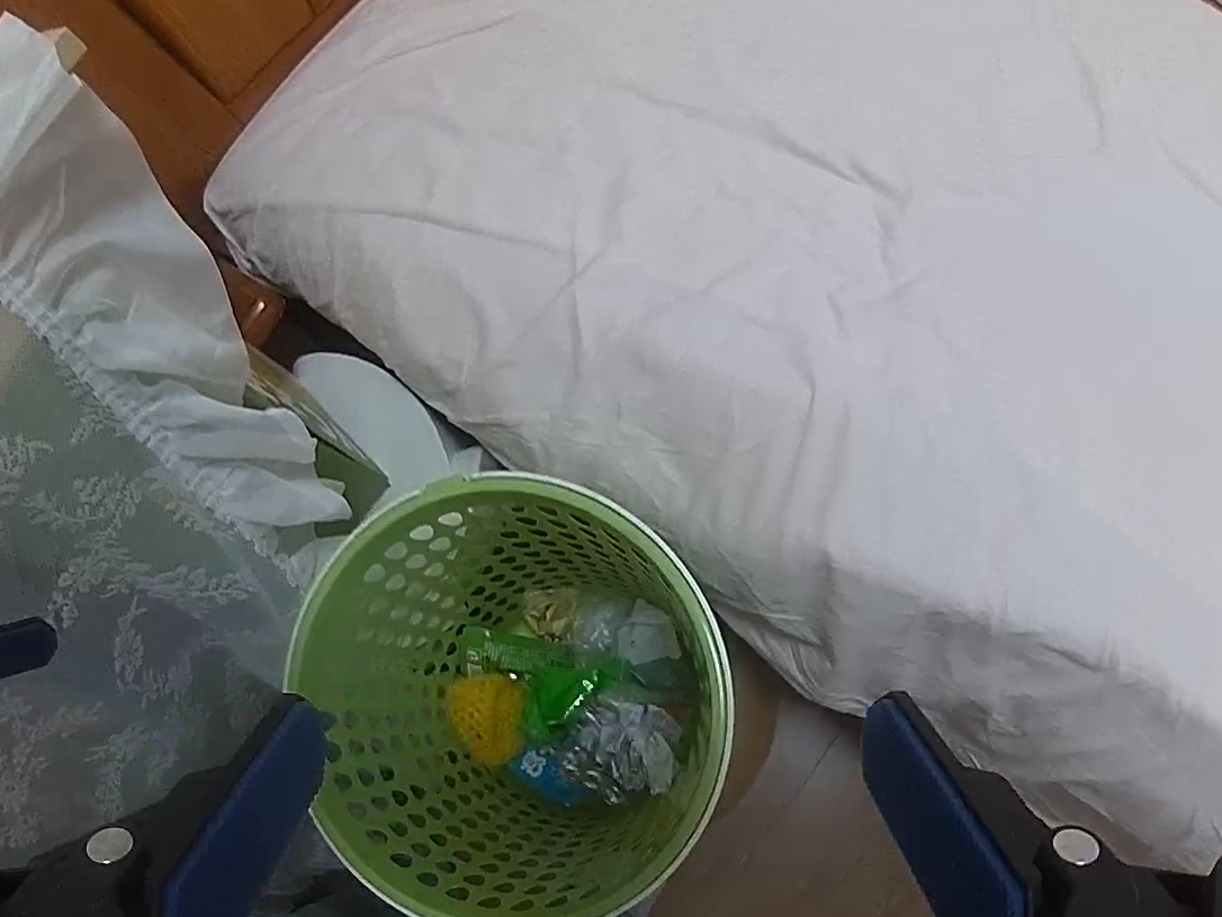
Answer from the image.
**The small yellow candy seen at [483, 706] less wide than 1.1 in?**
no

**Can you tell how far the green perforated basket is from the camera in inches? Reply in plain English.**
It's about 16.9 in away.

